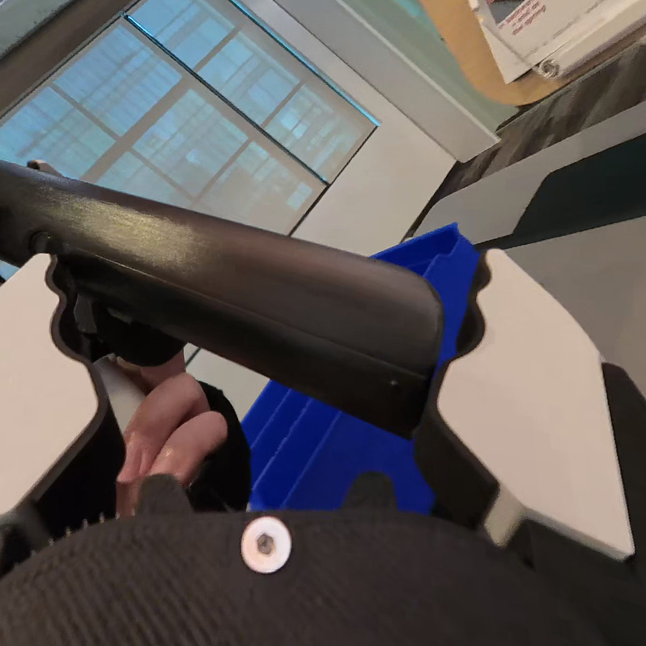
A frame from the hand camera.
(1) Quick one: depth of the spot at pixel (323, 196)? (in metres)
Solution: Around 3.056 m
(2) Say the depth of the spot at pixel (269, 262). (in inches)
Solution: Around 4.1 in
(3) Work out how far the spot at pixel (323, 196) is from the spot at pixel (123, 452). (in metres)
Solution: Around 3.143 m
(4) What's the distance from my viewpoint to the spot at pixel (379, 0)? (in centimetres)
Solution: Around 289.4 cm
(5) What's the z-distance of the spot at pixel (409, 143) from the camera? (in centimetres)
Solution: Around 329.9 cm
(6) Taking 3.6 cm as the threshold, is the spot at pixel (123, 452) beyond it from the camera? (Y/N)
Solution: Y
